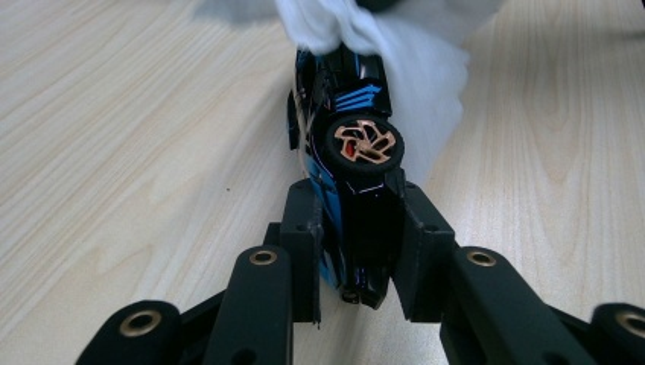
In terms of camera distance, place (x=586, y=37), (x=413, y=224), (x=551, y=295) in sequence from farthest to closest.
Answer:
1. (x=586, y=37)
2. (x=551, y=295)
3. (x=413, y=224)

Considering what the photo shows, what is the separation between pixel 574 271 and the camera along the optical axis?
0.440ft

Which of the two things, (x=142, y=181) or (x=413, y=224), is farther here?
(x=142, y=181)

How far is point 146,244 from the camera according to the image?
5.71 inches

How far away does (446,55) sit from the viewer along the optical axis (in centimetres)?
10.3

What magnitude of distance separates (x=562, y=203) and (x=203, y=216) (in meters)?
0.167

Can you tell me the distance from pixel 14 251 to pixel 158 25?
0.185 m

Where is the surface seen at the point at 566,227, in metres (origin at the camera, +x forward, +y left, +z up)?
(0.146, -0.109, -0.020)

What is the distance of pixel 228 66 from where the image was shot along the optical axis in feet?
0.717

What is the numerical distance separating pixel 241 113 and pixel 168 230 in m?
0.079

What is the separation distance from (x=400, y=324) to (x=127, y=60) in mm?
236

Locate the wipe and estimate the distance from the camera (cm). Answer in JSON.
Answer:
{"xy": [425, 52], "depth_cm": 9.9}

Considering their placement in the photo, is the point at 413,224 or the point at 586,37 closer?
the point at 413,224

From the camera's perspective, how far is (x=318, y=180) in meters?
0.087

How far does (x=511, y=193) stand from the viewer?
0.513 ft

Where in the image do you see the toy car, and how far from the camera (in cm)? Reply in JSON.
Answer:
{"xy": [352, 163], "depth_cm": 7.8}

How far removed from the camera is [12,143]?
182 mm

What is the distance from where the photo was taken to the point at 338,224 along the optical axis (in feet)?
0.277

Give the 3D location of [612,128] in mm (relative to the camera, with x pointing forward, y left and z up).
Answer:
(180, -159, 30)
